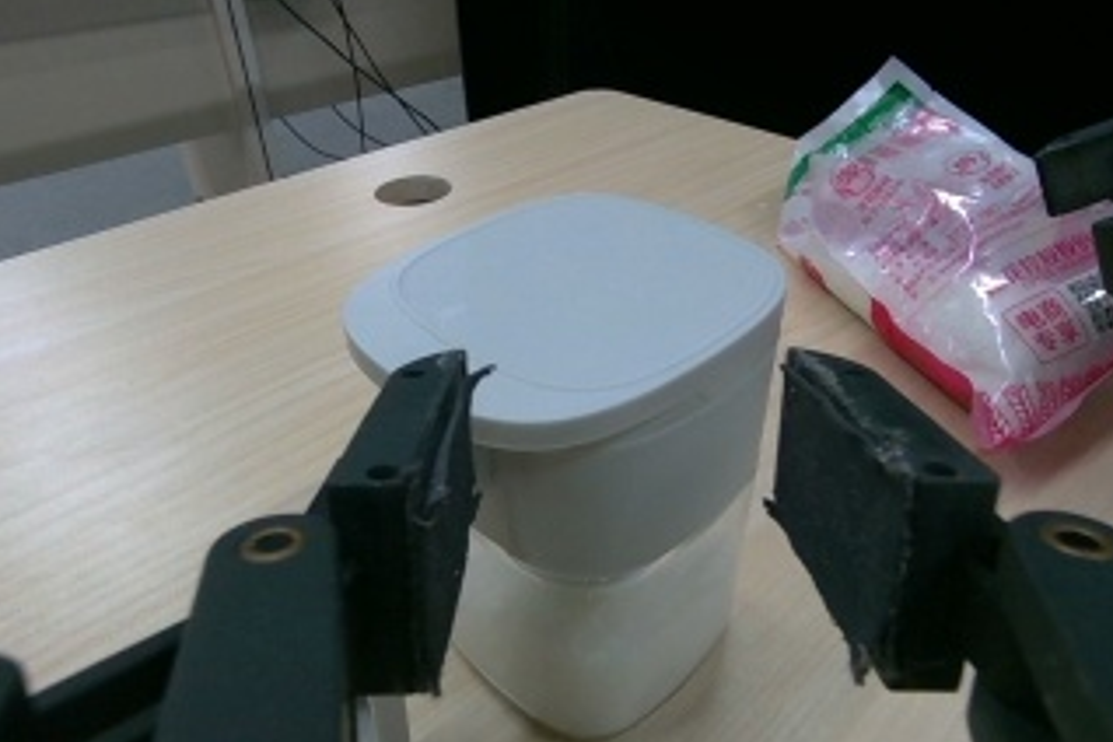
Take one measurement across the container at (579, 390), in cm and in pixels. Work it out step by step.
Real size ≈ 13.0 cm
Edge pixels: (529, 206), (694, 674)
Size in the image = √((694 − 529)² + (674 − 206)²) = 496 px
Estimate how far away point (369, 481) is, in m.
0.073
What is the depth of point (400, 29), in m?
1.685
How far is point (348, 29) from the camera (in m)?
1.615
